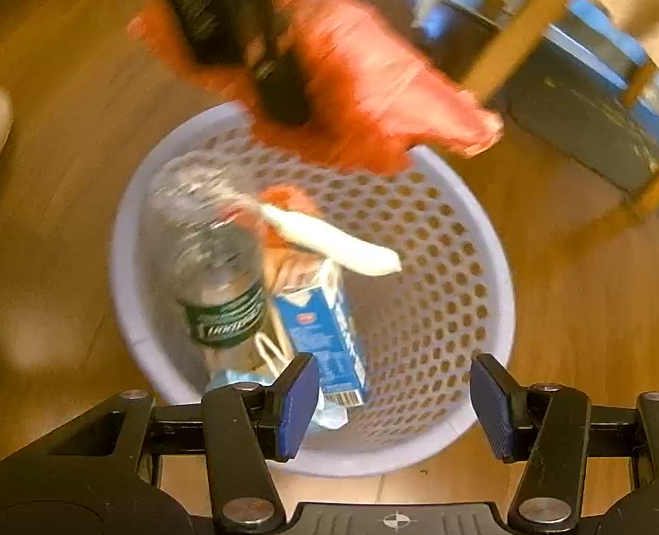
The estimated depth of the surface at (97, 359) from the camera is 39.6 centimetres.
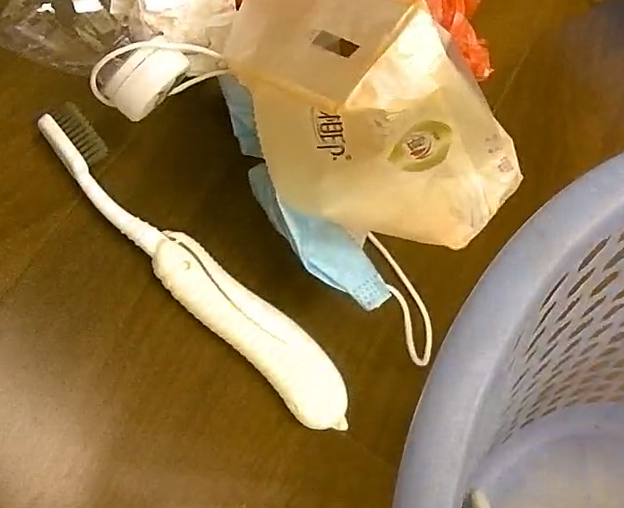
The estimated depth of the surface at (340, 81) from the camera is 22.4 centimetres.
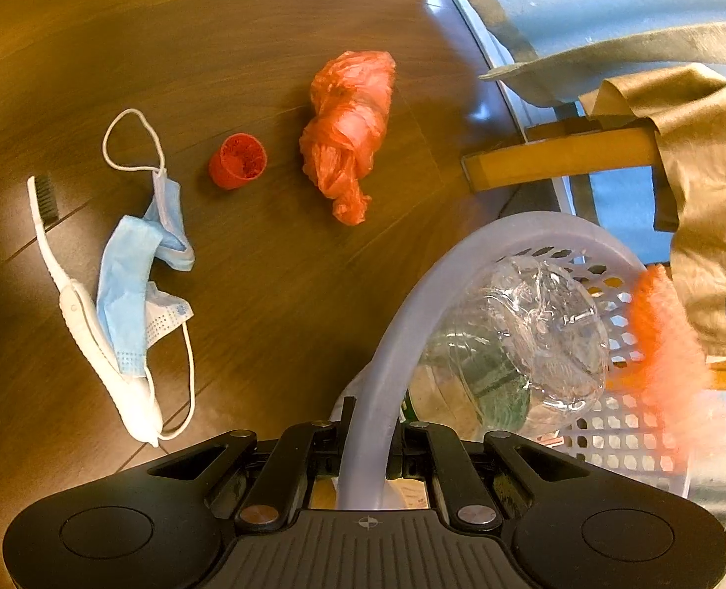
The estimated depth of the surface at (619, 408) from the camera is 18.5 centimetres.
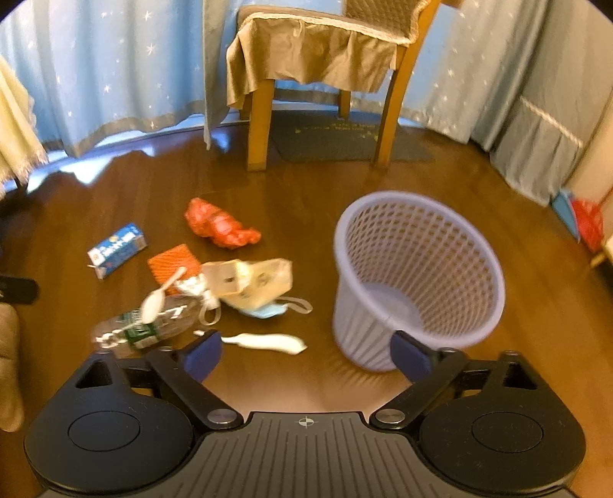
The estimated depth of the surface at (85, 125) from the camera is 70.6 centimetres.
